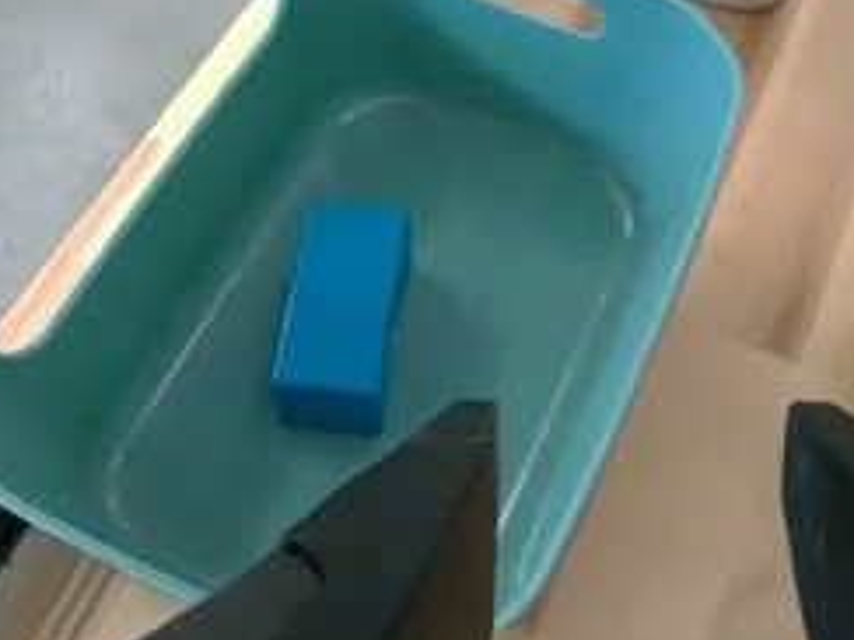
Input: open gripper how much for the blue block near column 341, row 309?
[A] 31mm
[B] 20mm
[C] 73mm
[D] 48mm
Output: A
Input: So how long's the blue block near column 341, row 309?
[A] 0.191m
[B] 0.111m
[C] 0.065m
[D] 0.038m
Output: C
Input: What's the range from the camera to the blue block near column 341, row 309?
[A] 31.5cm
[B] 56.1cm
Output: A
